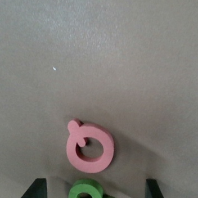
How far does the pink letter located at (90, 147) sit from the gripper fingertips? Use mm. 40 millimetres
